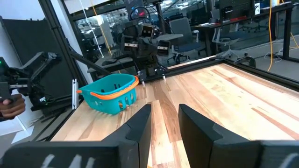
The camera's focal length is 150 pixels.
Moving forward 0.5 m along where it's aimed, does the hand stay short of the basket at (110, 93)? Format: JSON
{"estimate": false}
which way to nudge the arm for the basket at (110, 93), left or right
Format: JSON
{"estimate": "left"}
